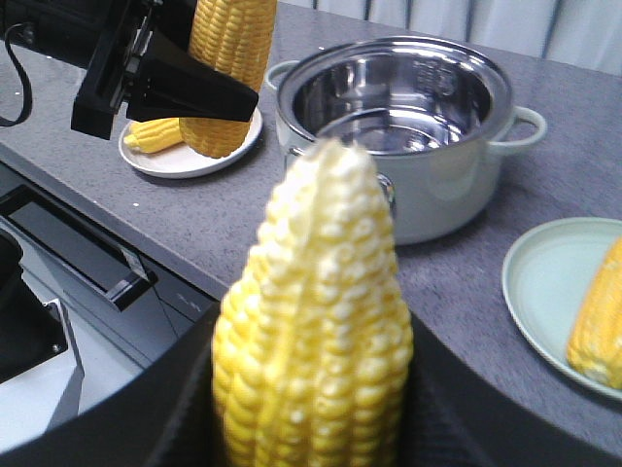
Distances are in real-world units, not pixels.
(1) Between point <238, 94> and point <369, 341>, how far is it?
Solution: Somewhere around 23.5 cm.
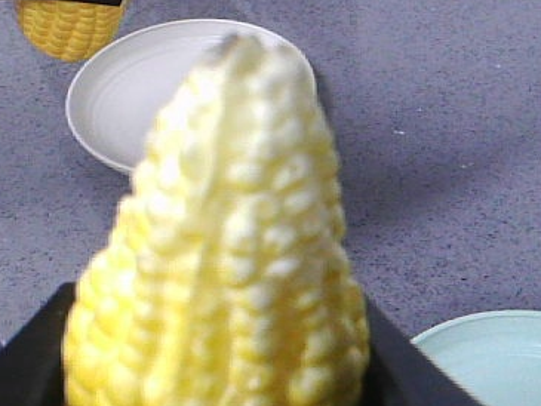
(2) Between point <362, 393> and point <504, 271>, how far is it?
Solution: Somewhere around 41.3 cm.
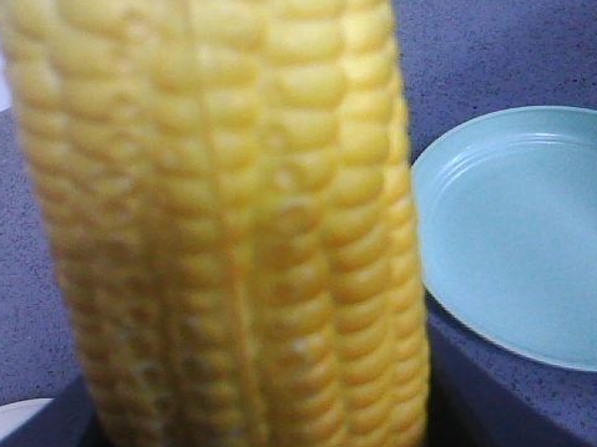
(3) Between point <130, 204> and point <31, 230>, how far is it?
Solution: Somewhere around 43.4 cm.
